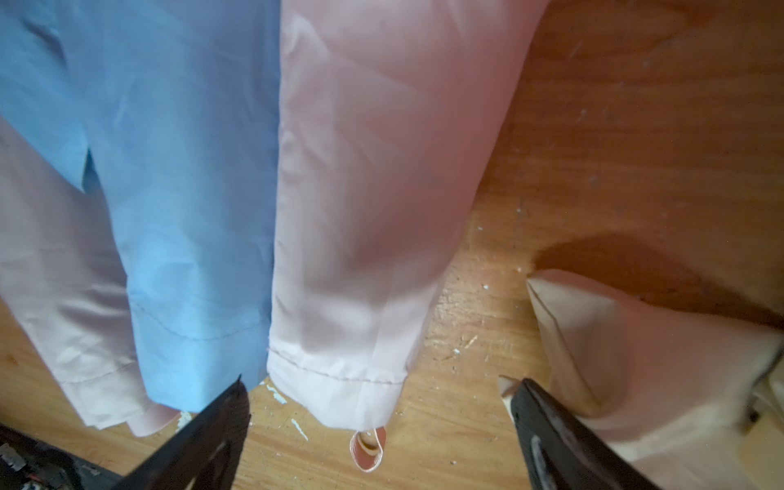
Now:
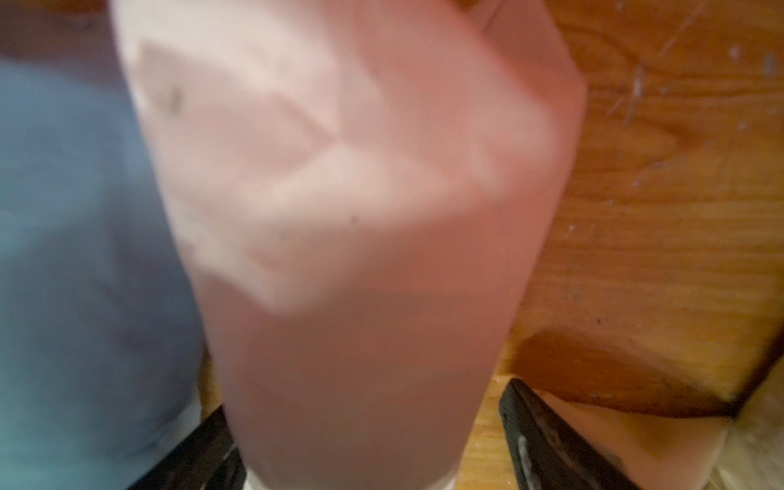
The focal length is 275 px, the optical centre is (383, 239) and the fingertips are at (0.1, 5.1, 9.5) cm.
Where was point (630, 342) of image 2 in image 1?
[657, 234]
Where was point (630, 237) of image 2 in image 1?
[645, 118]
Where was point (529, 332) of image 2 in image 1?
[548, 219]
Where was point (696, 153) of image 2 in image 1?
[708, 28]
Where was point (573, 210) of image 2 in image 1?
[583, 94]
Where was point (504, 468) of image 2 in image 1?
[529, 371]
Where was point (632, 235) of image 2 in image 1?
[647, 116]
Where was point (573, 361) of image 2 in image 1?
[596, 253]
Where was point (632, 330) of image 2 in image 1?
[658, 220]
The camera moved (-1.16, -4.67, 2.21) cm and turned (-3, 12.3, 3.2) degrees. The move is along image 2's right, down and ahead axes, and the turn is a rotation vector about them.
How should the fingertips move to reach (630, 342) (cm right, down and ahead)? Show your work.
In image 1: (657, 234)
Lens distortion: small
With the camera's turn undone = (657, 234) rotated by (3, -12.3, -3.2) degrees = (559, 210)
Parallax in y = 210 - 342 = -132 px
Pixels from centre = 210 - 239 = -29 px
Depth = (focal length × move down - pixels from centre × move ahead) / parallax = (275 × (-4.67) - (-29) × 2.21) / (-132) = (-1284.25 - (-64.09)) / (-132) = -1220.16 / (-132) = 9.2 cm
Right of the camera ≈ 8.3 cm
Down from the camera ≈ 3.3 cm
From the fingertips = (right, down, depth) - fingertips = (8.3, 3.3, 9.2) - (0.1, 5.1, 9.5) = (8.2, -1.8, -0.3) cm
Would the fingertips close on that exact spot? no
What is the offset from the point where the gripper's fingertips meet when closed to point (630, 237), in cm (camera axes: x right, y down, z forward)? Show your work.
In image 1: (645, 118)
Lens distortion: small
With the camera's turn undone = (645, 118) rotated by (3, -12.3, -3.2) degrees = (549, 109)
Parallax in y = 109 - 237 = -128 px
Pixels from centre = 109 - 239 = -130 px
Depth = (focal length × move down - pixels from centre × move ahead) / parallax = (275 × (-4.67) - (-130) × 2.21) / (-128) = (-1284.25 - (-287.3)) / (-128) = -996.95 / (-128) = 7.8 cm
Right of the camera = (x - centre x) × depth / focal length = (630 - 383) × 7.8 / 275 = 7.0 cm
Down from the camera = (y - centre y) × depth / focal length = (237 - 239) × 7.8 / 275 = -0.1 cm
From the fingertips = (right, down, depth) - fingertips = (7.0, -0.1, 7.8) - (0.1, 5.1, 9.5) = (6.9, -5.2, -1.7) cm
Would the fingertips close on that exact spot? no
